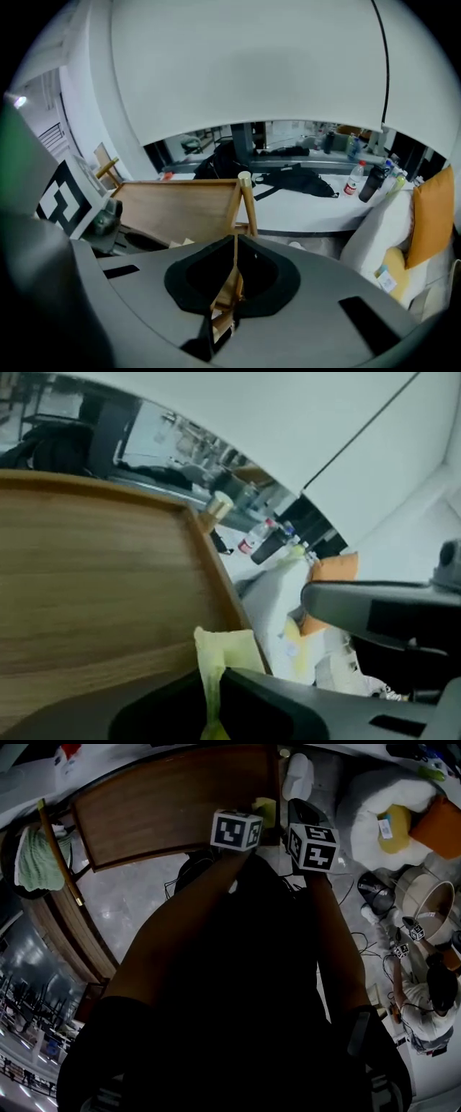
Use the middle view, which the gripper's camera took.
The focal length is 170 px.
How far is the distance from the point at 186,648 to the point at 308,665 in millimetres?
1081

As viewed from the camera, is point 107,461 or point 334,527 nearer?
point 107,461

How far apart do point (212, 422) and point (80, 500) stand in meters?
0.486

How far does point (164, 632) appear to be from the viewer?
0.103 m

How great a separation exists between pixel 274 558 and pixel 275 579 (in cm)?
18.8

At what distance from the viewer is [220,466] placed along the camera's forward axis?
1.172 meters

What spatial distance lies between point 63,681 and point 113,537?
0.361 feet

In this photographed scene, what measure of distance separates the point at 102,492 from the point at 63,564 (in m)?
0.083

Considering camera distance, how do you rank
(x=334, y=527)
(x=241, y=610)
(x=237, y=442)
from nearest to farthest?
1. (x=241, y=610)
2. (x=237, y=442)
3. (x=334, y=527)

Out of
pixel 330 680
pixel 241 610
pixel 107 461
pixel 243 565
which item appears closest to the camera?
pixel 241 610

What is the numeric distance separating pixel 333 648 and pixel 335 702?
5.475 feet

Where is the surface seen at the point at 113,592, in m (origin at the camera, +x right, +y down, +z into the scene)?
(-0.078, 0.023, 0.099)

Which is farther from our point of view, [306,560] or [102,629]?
[306,560]

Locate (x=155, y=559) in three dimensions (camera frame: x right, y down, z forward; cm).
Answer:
(-6.3, 0.2, 13.9)

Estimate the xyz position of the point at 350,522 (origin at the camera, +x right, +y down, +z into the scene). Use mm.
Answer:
(1092, -330, 1470)

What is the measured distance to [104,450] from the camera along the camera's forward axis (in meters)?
0.403

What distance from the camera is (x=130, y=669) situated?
0.248ft

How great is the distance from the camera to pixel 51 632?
59 mm

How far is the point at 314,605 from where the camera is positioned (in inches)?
4.60

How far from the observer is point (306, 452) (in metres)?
0.686

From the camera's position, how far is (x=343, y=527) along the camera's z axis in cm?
148.1

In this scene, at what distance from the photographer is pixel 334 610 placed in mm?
103

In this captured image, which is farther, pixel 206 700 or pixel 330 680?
pixel 330 680
